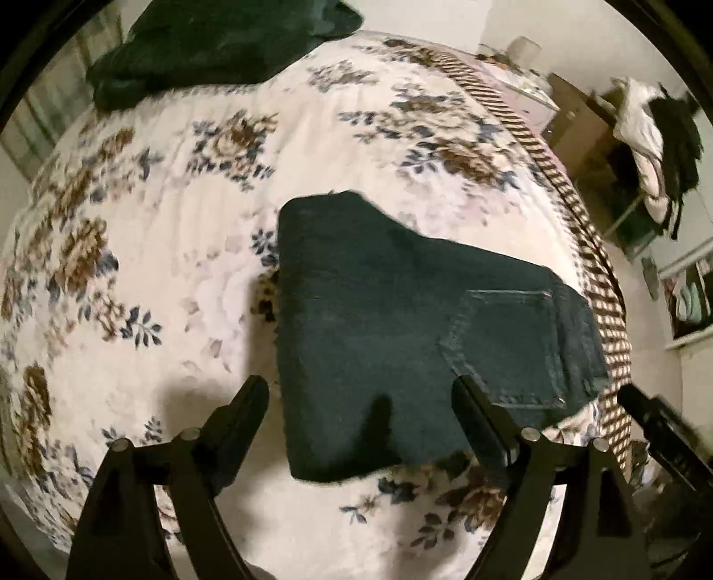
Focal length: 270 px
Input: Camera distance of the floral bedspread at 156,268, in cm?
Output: 31.9 centimetres.
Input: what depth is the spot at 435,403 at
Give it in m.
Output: 0.167 metres.
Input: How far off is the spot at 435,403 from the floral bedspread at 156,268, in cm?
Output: 39.7 centimetres.
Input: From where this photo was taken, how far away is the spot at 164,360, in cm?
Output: 28.6 centimetres.
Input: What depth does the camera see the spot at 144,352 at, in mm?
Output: 282 millimetres.
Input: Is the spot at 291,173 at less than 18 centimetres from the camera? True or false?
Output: False.
